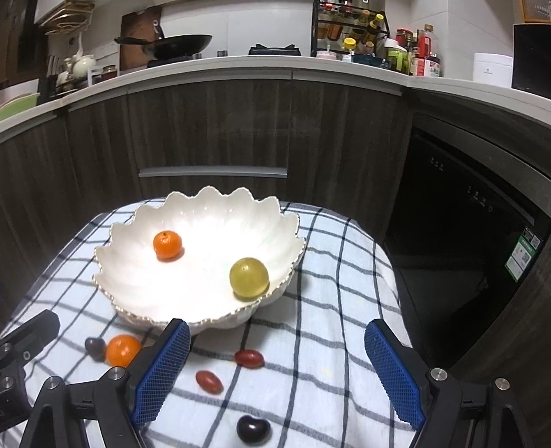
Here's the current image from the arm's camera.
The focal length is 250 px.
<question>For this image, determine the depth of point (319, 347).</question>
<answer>25 centimeters</answer>
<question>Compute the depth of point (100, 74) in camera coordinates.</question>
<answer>102 centimeters</answer>
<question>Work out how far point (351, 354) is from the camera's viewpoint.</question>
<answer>23 centimeters</answer>
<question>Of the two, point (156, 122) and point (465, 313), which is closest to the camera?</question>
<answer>point (465, 313)</answer>
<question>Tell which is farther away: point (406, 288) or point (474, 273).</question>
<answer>point (406, 288)</answer>
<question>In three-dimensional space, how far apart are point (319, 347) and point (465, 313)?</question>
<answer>39 centimeters</answer>
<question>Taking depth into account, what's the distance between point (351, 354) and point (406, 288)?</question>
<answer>60 centimeters</answer>
